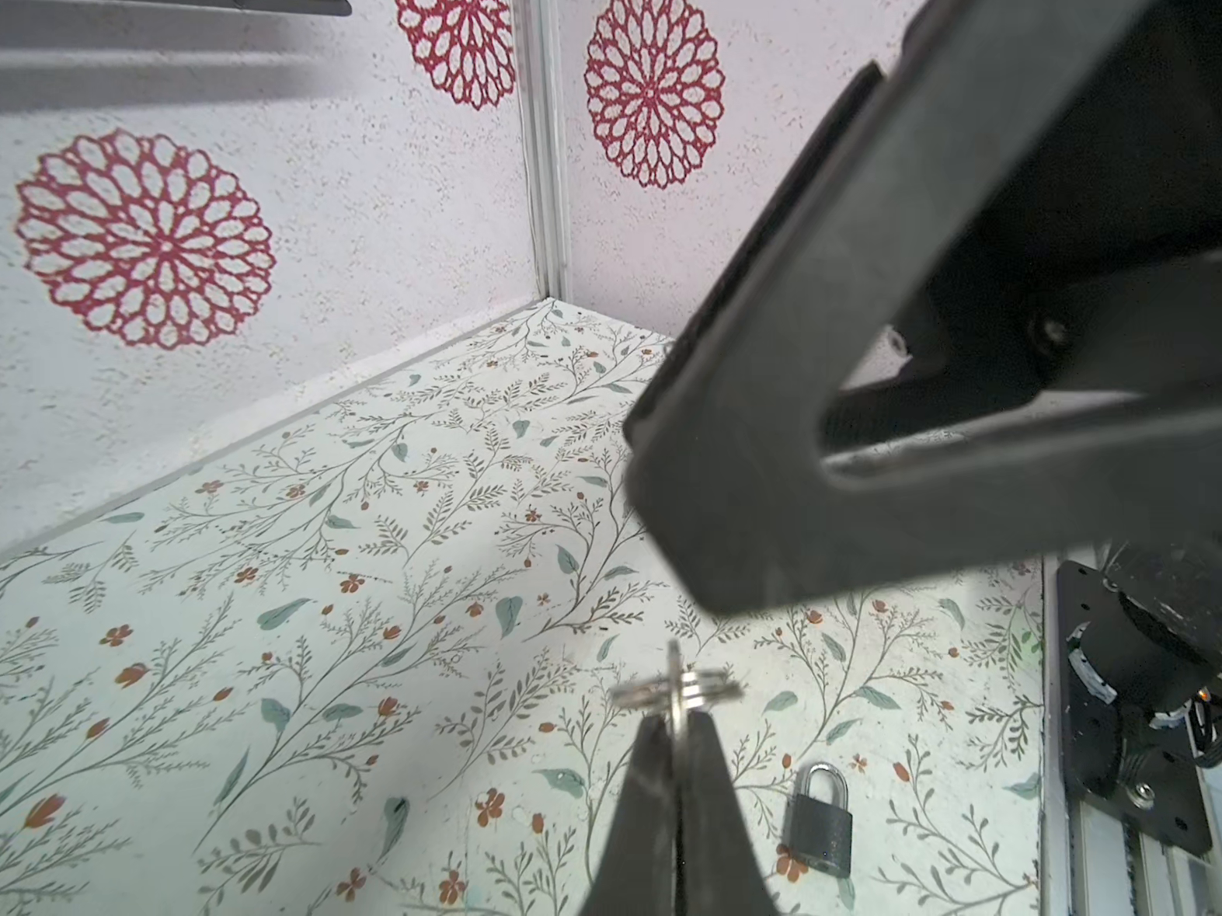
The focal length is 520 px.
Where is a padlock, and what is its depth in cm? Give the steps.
Location: (816, 843)
Endpoints: (788, 818), (851, 820)
Span in the image = sqrt((851 - 788)^2 + (820 - 818)^2) = 63 px
Physical span: about 3.6 cm
Distance = focal length * physical span / span in the image = 520 * 3.6 / 63 = 29.7 cm
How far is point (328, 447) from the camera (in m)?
0.524
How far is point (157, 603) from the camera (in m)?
0.379
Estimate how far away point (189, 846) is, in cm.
27.1
